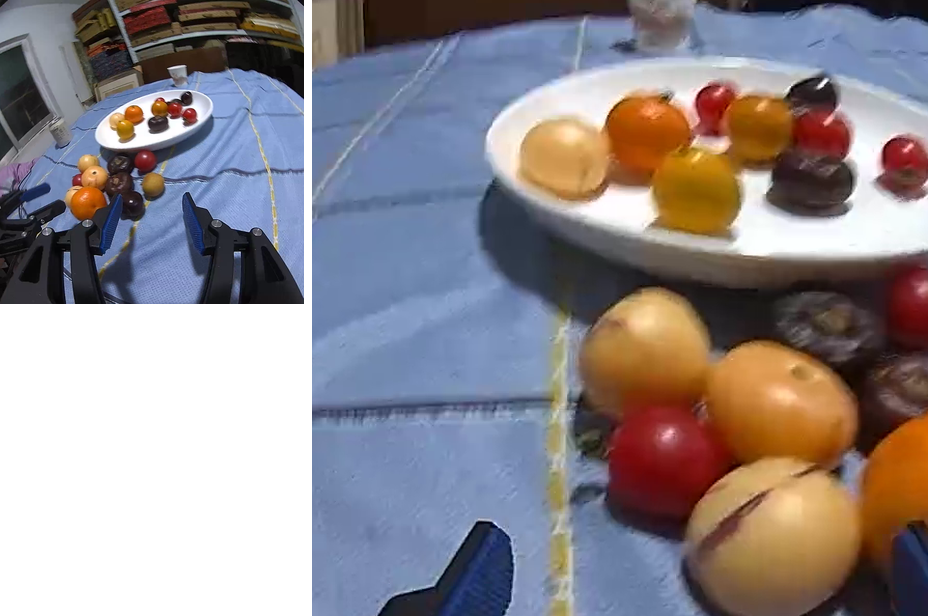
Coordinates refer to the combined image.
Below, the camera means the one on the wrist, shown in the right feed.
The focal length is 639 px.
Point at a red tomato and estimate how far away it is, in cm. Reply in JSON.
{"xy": [662, 462], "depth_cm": 15.8}
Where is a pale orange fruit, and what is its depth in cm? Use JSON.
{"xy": [778, 402], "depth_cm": 16.6}
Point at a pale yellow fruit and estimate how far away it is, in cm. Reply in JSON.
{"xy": [772, 537], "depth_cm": 13.4}
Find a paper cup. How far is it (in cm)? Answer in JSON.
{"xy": [662, 3], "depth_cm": 51.7}
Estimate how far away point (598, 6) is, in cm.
123.9
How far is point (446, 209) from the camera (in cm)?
30.5
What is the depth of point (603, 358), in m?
0.176
